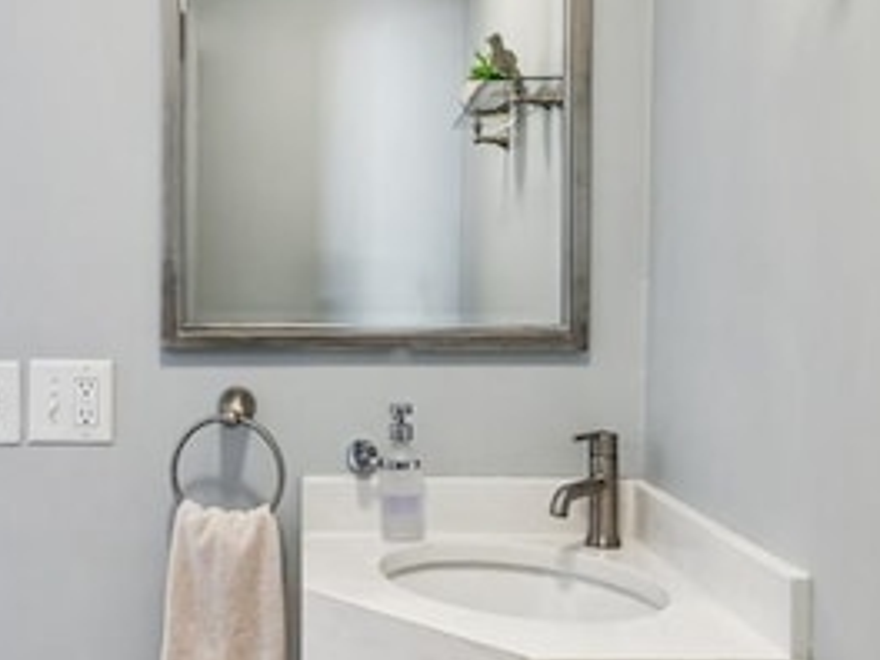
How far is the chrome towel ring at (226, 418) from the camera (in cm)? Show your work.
Edge pixels: (247, 388), (172, 502)
Actual size ≈ 21.9 cm
Size in pixels = √((247 − 172)² + (502 − 388)²) = 136 px
Focal length ≈ 990 px
Distance from the camera = focal length × actual size ÷ size in pixels = 990 × 21.9 ÷ 136 = 159.4 cm
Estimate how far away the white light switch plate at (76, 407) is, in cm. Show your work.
Edge pixels: (26, 402), (114, 402)
Actual size ≈ 14.1 cm
Size in pixels = 114 − 26 = 88 px
Distance from the camera = focal length × actual size ÷ size in pixels = 990 × 14.1 ÷ 88 = 158.6 cm
